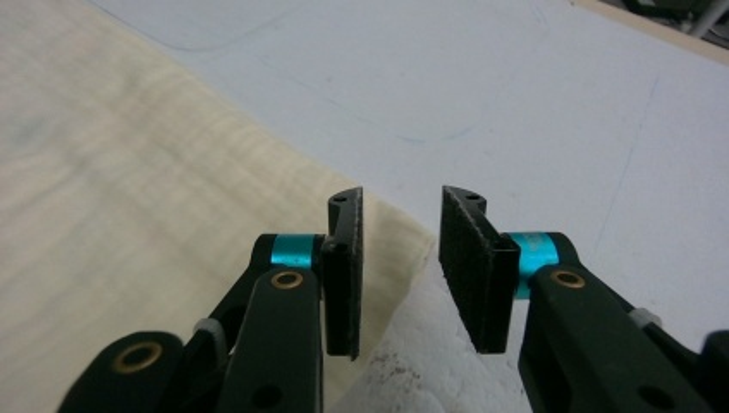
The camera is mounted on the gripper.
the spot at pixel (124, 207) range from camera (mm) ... 143
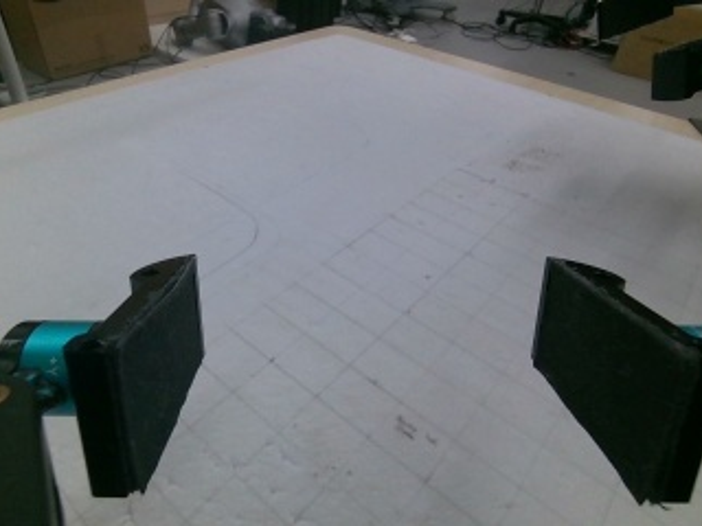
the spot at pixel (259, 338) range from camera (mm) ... 193
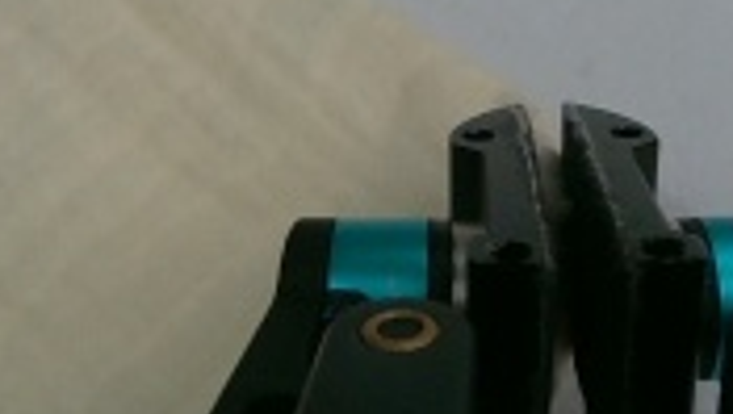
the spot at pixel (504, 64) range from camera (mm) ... 126
